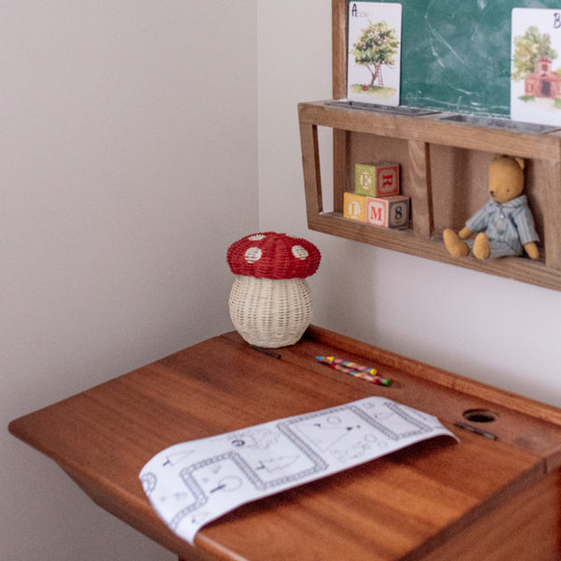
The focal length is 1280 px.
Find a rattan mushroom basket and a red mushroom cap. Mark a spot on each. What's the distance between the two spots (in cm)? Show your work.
Rattan mushroom basket: pixel (271, 287), depth ~ 185.0 cm
Red mushroom cap: pixel (273, 256), depth ~ 183.9 cm
Offset across the image ~ 4.5 cm
Depth offset = 185.0 - 183.9 = 1.1 cm
Distance = sqrt(offset across the image**2 + depth offset**2) = sqrt(4.5**2 + 1.1**2) = 4.6 cm
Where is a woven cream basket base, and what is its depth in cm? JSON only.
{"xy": [270, 309], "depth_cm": 185.4}
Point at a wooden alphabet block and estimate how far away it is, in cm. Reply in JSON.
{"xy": [377, 179], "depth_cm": 180.5}
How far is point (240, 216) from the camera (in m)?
2.08
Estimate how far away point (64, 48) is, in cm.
178.2
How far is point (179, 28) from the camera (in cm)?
191.3
